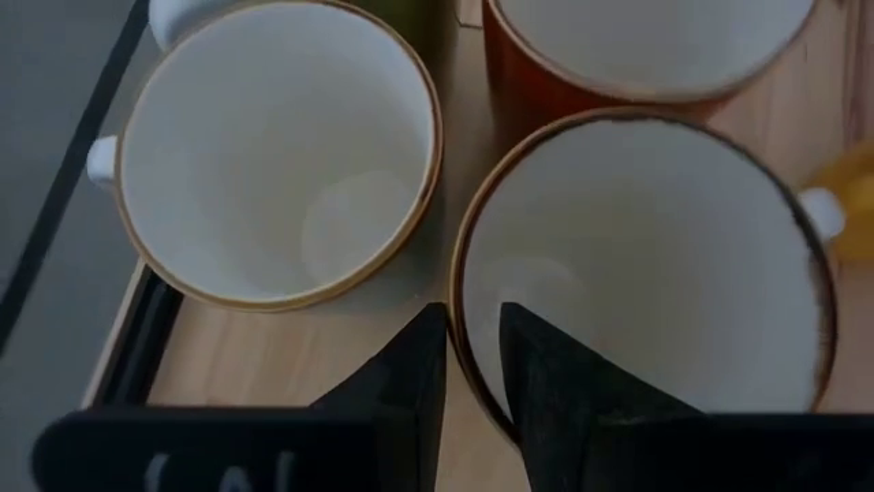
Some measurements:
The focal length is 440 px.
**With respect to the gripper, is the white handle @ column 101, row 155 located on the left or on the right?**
The white handle @ column 101, row 155 lies to the gripper's left.

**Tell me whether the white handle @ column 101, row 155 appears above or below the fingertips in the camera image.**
The white handle @ column 101, row 155 appears above the fingertips in the camera image.

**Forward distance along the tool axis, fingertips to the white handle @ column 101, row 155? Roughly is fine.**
The gripper's remaining advance to be level with the white handle @ column 101, row 155 is 5 cm.

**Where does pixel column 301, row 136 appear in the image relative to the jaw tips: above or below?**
In the image, pixel column 301, row 136 is above the jaw tips.

